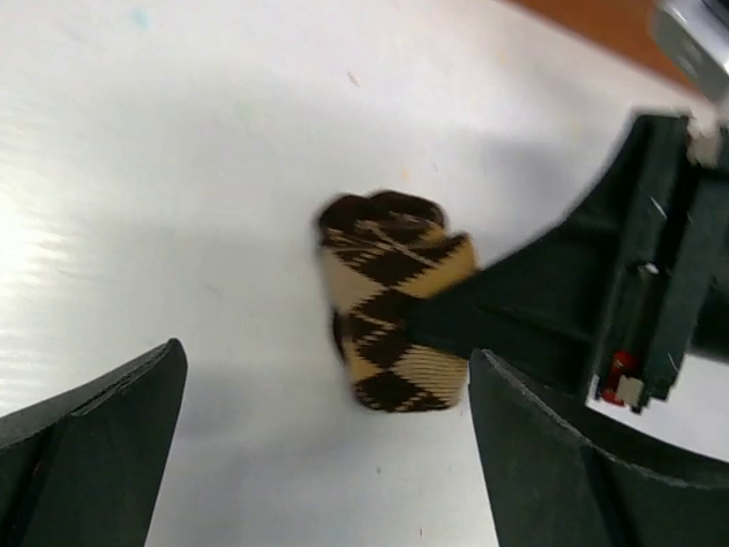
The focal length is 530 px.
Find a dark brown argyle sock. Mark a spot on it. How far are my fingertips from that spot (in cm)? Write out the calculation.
Where the fingertips would meet: at (326, 358), depth ~ 14.9 cm
Dark brown argyle sock: at (390, 251), depth ~ 21.9 cm
Forward = object depth - fingertip depth = 21.9 - 14.9 = 7.0 cm
Right of the fingertips ~ 2.4 cm
Down from the fingertips ~ -3.6 cm
Straight-line distance = sqrt(forward**2 + right**2 + down**2) = sqrt(7.0**2 + 2.4**2 + (-3.6)**2) = 8.2 cm
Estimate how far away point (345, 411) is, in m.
0.259
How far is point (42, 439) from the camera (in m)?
0.082
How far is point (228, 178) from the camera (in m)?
0.240
